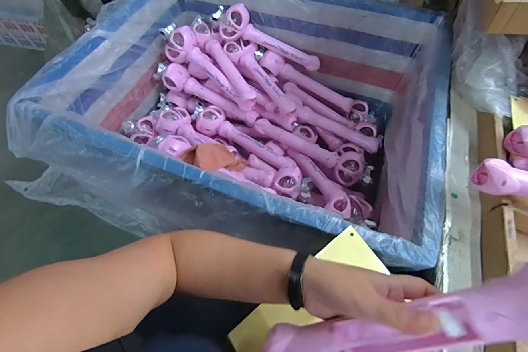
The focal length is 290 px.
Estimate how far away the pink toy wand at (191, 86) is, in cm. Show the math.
Opposite edges: (164, 68), (252, 124)
Real span: about 33.6 cm
Span in the image = sqrt((252 - 164)^2 + (124 - 68)^2) = 104 px
Distance from the camera = focal length * real span / span in the image = 290 * 33.6 / 104 = 93.7 cm
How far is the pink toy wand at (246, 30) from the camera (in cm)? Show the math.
Opposite edges: (228, 8), (315, 71)
Real span: about 34.0 cm
Span in the image = sqrt((315 - 228)^2 + (71 - 8)^2) = 107 px
Distance from the camera = focal length * real span / span in the image = 290 * 34.0 / 107 = 92.1 cm
